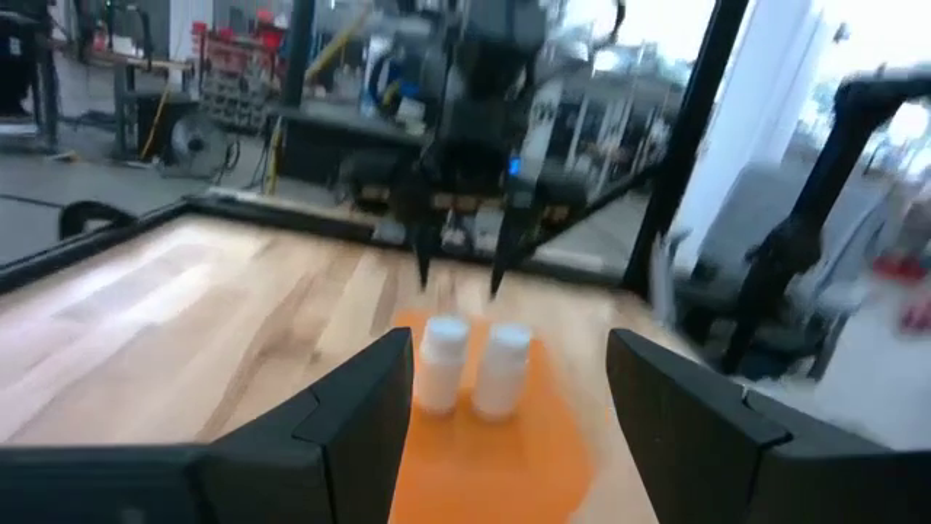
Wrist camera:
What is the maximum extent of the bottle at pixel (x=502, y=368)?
8 cm
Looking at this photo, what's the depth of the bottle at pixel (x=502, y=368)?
40 cm
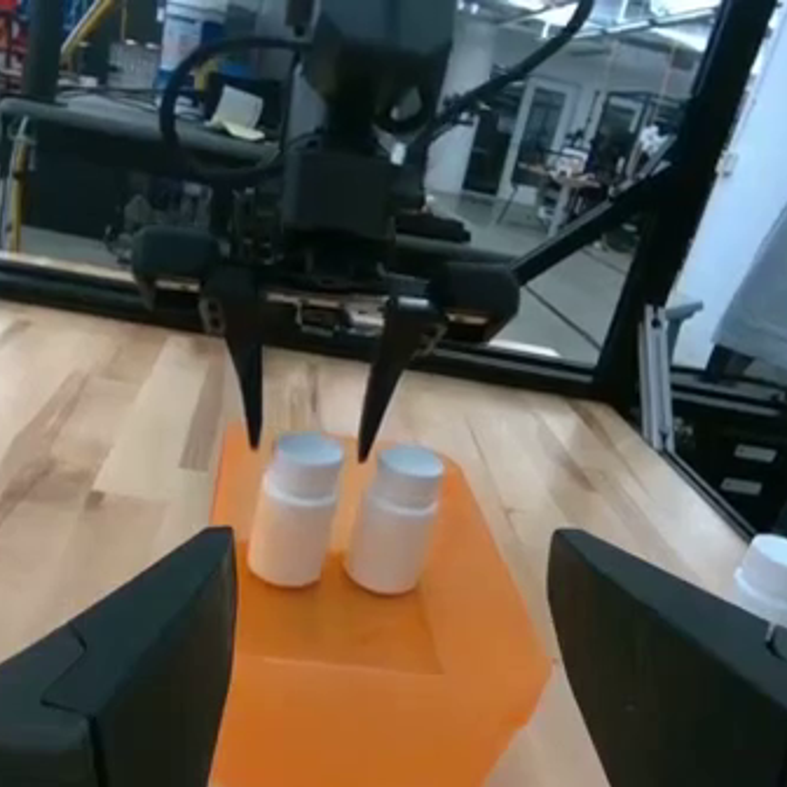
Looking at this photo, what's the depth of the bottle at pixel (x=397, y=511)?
39 cm
